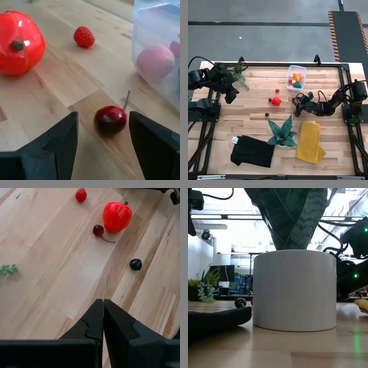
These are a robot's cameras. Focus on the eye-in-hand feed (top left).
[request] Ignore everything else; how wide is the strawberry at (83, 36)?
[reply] 2.3 centimeters
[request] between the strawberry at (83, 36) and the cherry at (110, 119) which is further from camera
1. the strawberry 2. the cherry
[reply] 1
